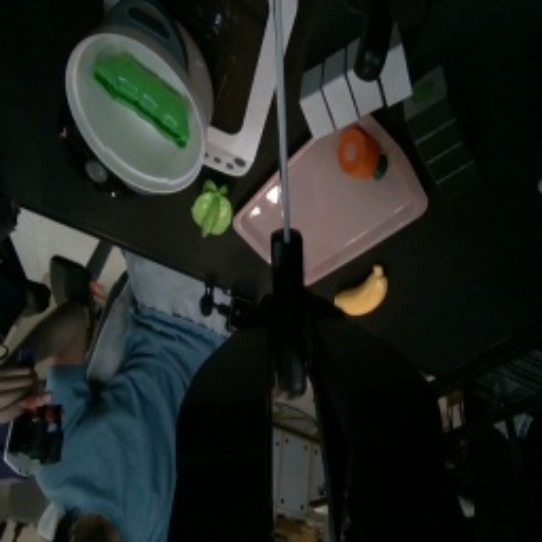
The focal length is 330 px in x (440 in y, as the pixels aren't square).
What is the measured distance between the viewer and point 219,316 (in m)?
0.818

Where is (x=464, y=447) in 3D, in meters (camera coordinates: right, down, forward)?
(0.495, 0.343, 0.847)

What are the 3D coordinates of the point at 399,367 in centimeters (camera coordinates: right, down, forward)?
(3.2, 1.8, 8.4)

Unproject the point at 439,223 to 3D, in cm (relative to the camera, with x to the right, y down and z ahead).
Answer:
(21.0, -4.4, 41.6)

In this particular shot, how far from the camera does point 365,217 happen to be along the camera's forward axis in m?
0.430

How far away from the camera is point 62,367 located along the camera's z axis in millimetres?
812

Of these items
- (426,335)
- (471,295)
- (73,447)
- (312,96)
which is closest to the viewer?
(312,96)

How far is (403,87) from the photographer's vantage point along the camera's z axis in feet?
0.920

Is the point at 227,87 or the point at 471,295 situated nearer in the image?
the point at 227,87

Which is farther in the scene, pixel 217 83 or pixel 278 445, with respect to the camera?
pixel 278 445

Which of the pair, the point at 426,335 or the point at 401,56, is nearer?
the point at 401,56

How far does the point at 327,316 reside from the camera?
11.3 centimetres

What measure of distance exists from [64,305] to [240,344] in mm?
883

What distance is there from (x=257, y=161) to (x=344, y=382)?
1.133ft

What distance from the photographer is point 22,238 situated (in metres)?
1.942

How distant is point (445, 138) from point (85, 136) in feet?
1.076

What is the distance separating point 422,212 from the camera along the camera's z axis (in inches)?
15.56

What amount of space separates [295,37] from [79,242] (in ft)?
6.249

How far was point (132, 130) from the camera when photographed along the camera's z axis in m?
0.325

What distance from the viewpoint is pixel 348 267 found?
0.497 meters

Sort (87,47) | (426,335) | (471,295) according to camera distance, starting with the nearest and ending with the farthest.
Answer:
(87,47)
(471,295)
(426,335)

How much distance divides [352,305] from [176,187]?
301 millimetres

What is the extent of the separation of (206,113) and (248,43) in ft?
0.189
